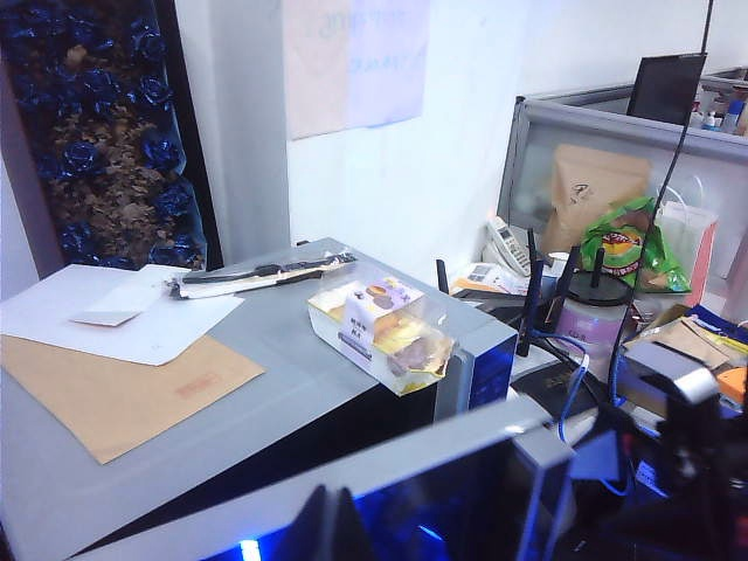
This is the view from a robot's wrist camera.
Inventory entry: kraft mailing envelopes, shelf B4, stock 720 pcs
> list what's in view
envelope, papers, food box, router, phone, snack bag, paper bags, cables
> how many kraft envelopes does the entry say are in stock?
The entry lists 720 pcs in stock.
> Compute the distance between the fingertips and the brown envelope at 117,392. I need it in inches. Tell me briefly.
15.7 inches in a straight line.
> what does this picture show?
A cluttered office corner with papers, an envelope and a boxed pastry on a grey surface, next to a desk with a router, a phone and snack bags.
